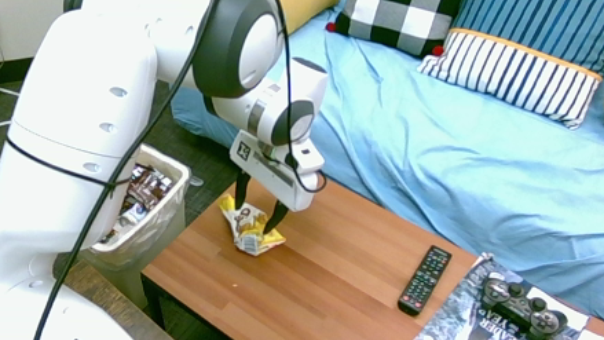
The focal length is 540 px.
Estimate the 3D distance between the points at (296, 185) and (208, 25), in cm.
55.1
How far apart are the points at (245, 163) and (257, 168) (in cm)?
3.5
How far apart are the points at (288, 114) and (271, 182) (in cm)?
20.5
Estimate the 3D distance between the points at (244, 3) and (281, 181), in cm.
56.8
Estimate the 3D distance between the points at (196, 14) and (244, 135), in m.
0.598
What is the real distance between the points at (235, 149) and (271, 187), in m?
0.117
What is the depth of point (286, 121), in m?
0.847
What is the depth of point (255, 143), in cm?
103.6
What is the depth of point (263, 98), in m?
0.856
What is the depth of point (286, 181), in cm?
99.3
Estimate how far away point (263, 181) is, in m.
1.036
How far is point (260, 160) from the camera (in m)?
1.034
